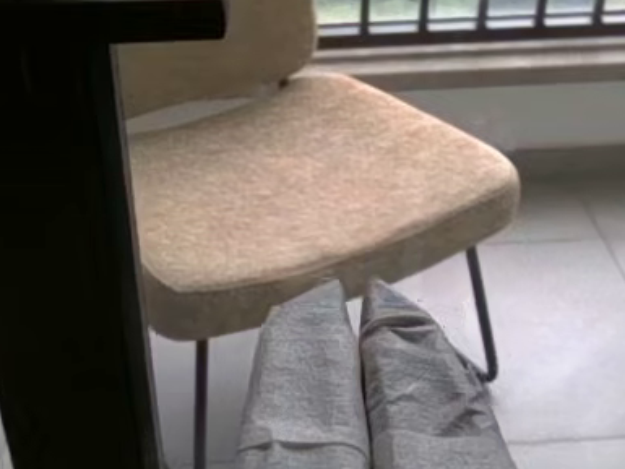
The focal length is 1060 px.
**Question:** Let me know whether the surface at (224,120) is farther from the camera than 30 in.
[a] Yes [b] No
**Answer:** [a]

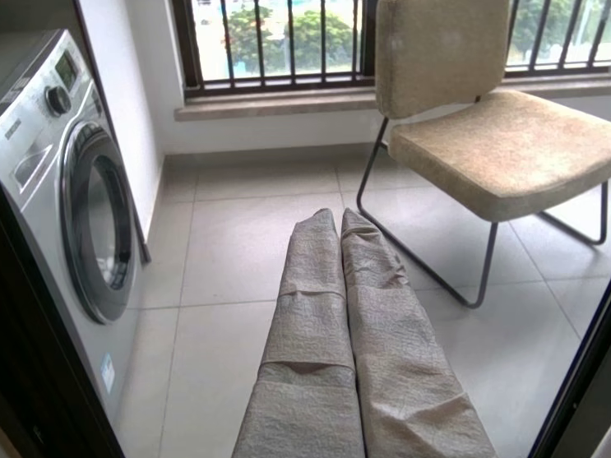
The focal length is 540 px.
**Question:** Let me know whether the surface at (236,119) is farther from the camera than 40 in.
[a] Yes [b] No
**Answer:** [a]

